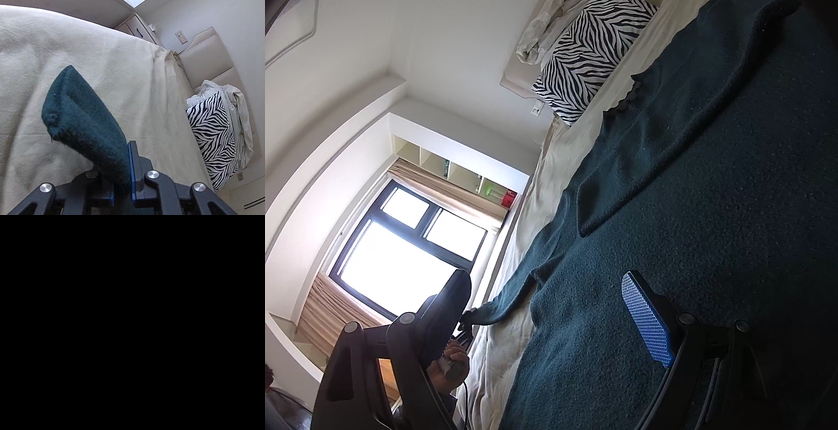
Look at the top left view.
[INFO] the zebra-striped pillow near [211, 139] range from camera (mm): 761
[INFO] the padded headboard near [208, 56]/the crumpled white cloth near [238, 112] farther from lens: padded headboard
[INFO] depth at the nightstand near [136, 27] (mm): 1485
